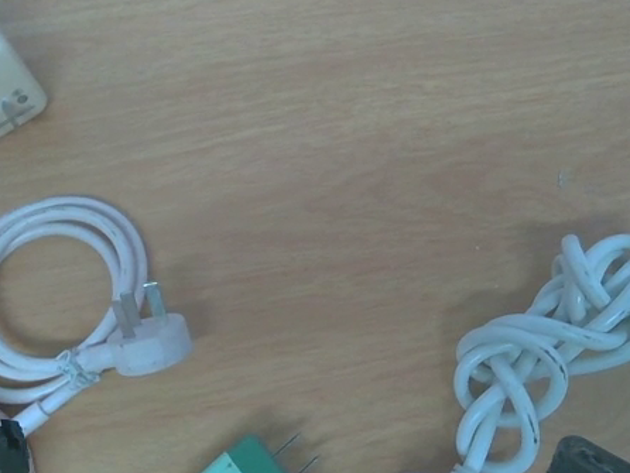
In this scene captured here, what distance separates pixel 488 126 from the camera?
0.316m

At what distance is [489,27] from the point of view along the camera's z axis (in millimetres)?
343

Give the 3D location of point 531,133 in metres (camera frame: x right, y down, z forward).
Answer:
(0.118, -0.056, 0.314)

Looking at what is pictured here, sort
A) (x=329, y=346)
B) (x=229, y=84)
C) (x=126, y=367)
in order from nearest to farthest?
(x=126, y=367) < (x=329, y=346) < (x=229, y=84)

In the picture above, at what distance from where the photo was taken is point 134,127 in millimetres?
317

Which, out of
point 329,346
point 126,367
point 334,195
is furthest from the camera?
point 334,195

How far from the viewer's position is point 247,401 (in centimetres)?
25.7

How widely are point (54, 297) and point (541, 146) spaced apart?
0.271 m

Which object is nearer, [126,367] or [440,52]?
[126,367]

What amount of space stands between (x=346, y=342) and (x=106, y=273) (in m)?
0.129

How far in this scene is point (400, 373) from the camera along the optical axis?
26.3 centimetres

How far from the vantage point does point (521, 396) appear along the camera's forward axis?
0.230 meters

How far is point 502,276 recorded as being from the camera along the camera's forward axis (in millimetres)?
282

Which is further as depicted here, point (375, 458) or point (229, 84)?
point (229, 84)

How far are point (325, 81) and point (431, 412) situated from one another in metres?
0.193

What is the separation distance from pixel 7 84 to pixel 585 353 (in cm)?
31.5

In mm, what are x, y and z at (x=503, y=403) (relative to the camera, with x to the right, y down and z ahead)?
(82, 73, 242)

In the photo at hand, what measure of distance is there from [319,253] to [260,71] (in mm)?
120

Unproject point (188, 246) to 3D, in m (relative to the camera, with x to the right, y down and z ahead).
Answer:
(-0.066, 0.005, 0.289)

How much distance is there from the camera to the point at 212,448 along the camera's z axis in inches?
9.79

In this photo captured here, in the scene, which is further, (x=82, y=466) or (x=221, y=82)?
(x=221, y=82)

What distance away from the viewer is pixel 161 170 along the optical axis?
30.6cm

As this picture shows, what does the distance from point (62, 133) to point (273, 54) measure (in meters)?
0.132
